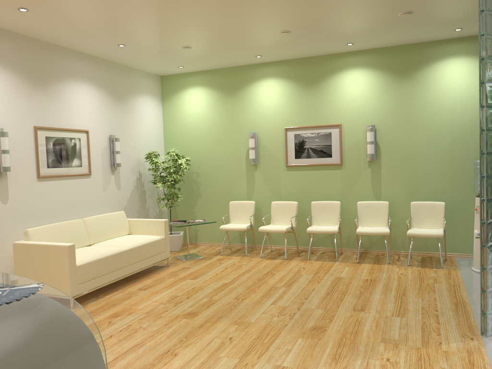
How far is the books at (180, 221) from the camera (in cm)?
719.0
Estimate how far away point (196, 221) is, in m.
7.237
